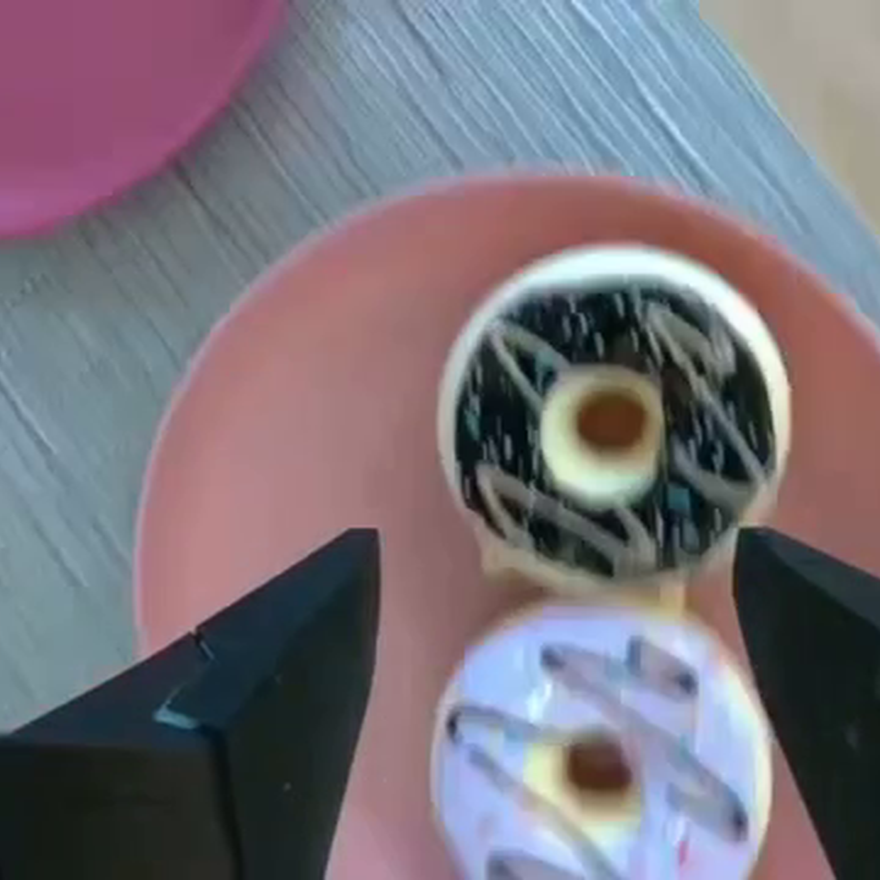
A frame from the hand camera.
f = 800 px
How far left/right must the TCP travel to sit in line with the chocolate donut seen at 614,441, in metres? Right 0.015 metres
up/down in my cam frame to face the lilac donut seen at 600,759 Down
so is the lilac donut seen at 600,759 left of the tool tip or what Nope
